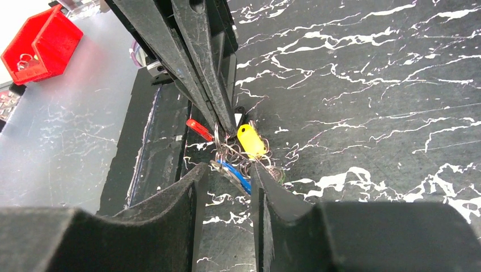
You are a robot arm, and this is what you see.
How distant is the yellow key at <249, 139> from the gripper fingertips?
Answer: approximately 13.7 cm
